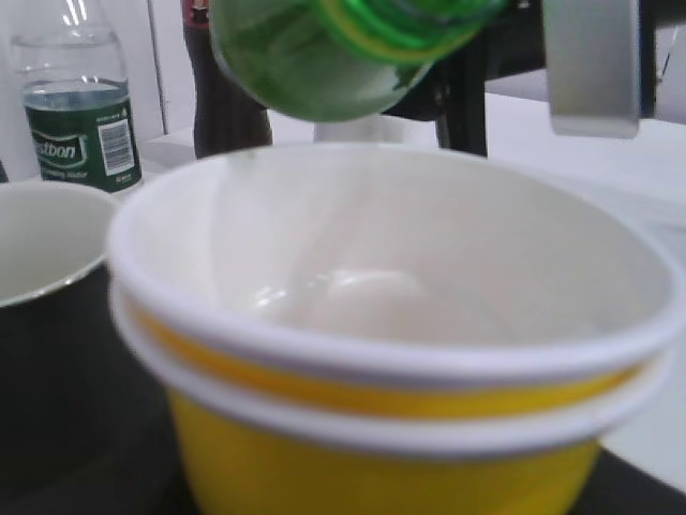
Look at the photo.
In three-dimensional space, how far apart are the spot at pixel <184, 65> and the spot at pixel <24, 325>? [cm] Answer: 43.2 cm
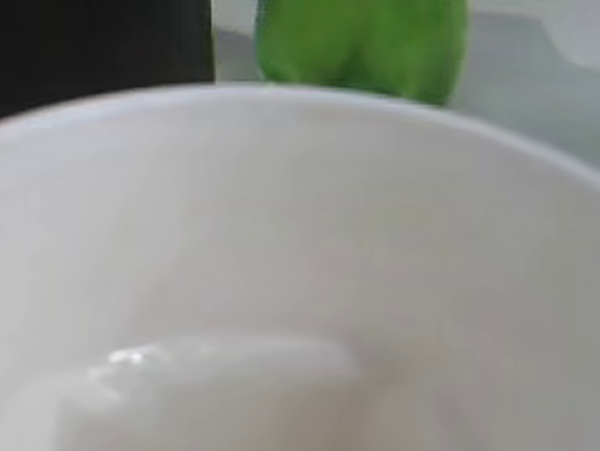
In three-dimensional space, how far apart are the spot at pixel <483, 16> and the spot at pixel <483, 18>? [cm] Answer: 0.2 cm
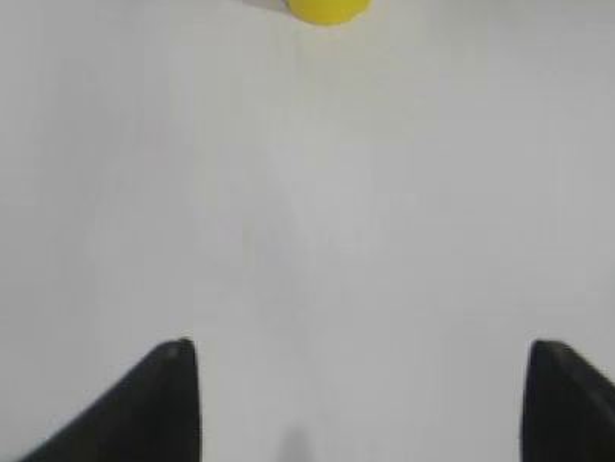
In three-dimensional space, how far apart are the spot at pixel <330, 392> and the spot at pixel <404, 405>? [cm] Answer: 2.8 cm
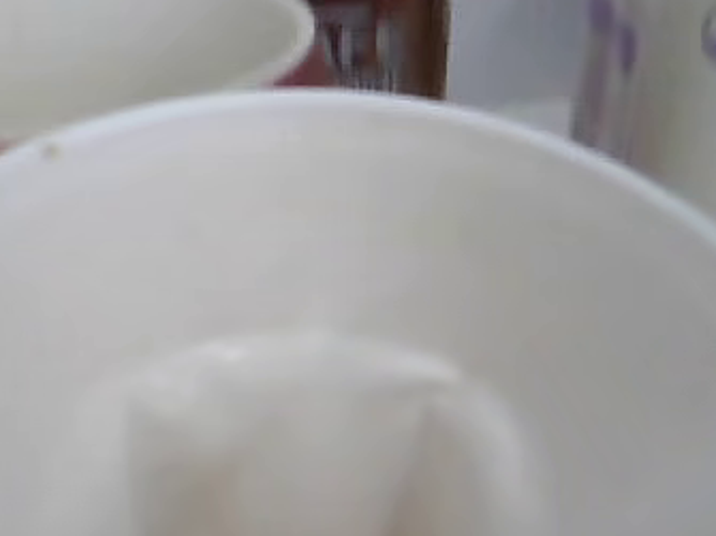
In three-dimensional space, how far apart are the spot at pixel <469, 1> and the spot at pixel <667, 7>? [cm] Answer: 18.9 cm
